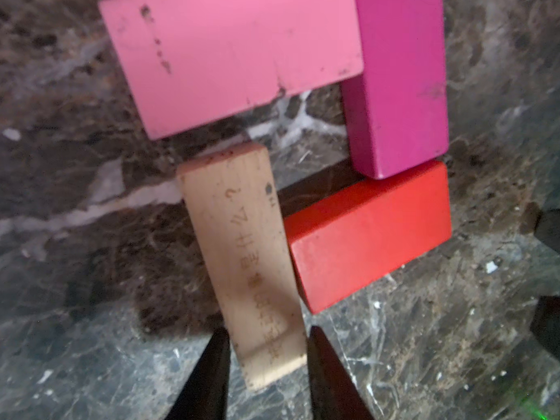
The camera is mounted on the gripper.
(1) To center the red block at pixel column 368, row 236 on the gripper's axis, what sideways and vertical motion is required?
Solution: 35 millimeters to the right, then 32 millimeters up
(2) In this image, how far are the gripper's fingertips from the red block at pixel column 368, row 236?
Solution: 49 millimeters
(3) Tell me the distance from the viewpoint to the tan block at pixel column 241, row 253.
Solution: 81 millimeters
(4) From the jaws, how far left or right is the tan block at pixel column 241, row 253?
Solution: 7 millimeters to the left
